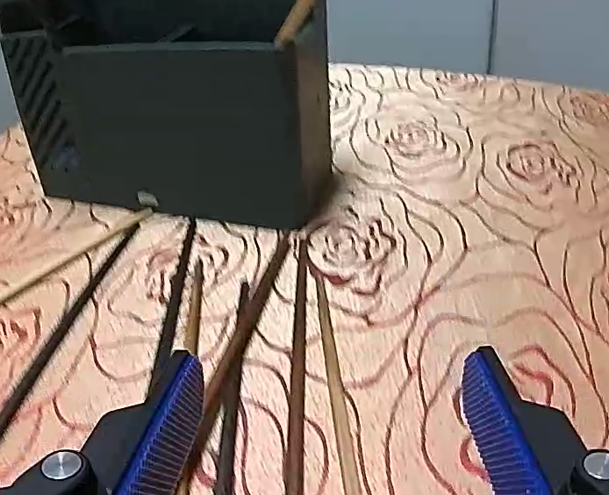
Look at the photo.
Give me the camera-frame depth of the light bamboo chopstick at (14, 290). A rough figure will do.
29 cm.

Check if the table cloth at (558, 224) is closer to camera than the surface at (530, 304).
No.

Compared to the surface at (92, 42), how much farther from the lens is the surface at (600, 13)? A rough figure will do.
57 cm.

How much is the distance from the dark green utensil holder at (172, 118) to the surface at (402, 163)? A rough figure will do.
17 cm.

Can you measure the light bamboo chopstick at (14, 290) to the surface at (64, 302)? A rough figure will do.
4 cm.

